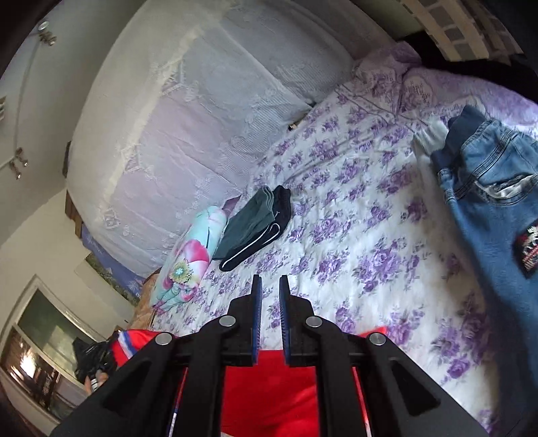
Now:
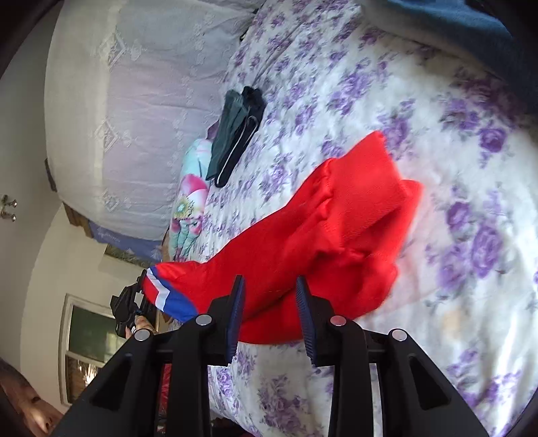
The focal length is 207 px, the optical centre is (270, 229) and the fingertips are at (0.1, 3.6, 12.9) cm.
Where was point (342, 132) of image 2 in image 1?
[359, 308]
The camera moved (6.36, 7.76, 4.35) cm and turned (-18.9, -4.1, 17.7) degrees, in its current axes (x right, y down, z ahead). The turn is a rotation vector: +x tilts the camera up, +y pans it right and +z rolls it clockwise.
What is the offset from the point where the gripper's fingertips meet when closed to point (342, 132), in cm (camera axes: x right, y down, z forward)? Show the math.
Match in image 1: (359, 308)
Lens distortion: too large to triangulate
Estimated depth ≈ 17.6 cm
Right of the camera ≈ 7.0 cm
Down from the camera ≈ -9.4 cm
From the fingertips = (right, down, depth) − fingertips = (7.0, -9.4, 17.6) − (0.1, 3.6, 12.9) = (6.9, -13.0, 4.7) cm
Between the fingers? no
